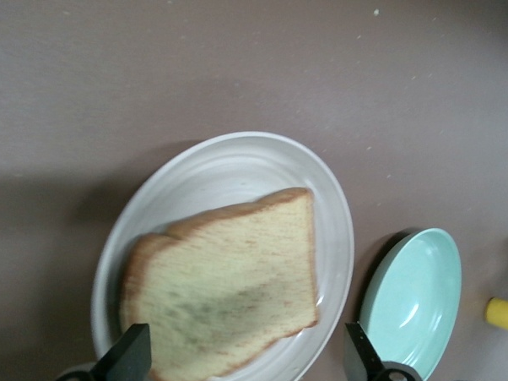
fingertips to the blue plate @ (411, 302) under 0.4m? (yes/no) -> yes
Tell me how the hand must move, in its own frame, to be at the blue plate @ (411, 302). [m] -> 0.187m right, 0.077m down and 0.233m forward
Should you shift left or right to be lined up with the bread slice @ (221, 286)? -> left
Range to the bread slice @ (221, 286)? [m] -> 0.208m
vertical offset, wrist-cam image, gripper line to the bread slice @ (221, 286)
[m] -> 0.007m up
